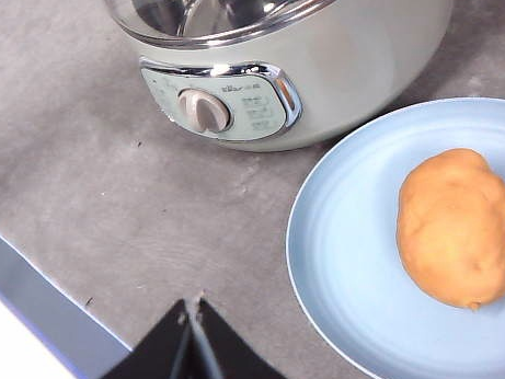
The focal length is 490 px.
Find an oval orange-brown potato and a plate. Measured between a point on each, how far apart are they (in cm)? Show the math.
Oval orange-brown potato: at (457, 234), depth ≈ 26.4 cm
Plate: at (432, 349), depth ≈ 29.3 cm
Gap across the image ≈ 6.9 cm
Depth gap = 29.3 − 26.4 = 2.9 cm
Distance = √(gap across the image² + depth gap²) = √(6.9² + 2.9²) = 7.5 cm
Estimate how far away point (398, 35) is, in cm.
31.3
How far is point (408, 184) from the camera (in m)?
0.30
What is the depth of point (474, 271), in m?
0.26
